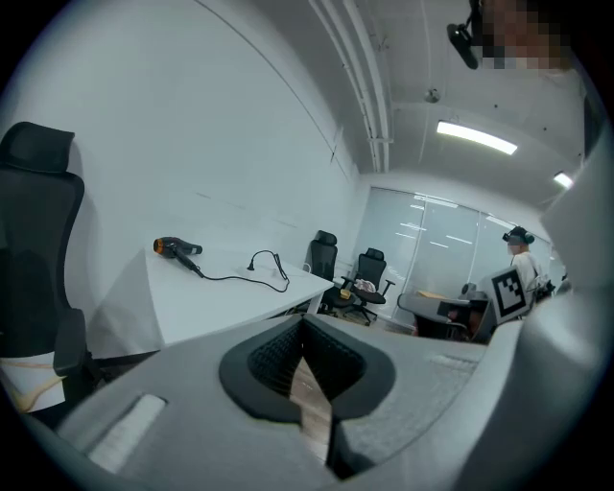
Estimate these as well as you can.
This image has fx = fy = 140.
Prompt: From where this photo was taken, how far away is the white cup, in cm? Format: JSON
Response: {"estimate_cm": null}

Prompt: Camera-to-dryer range, in cm? Format: JSON
Response: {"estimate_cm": 47.0}

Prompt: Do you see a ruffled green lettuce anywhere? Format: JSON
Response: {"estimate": false}

Prompt: How far apart, point to point, are pixel 381,199 and pixel 404,188, in cm? Format: JSON
Response: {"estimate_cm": 51.1}

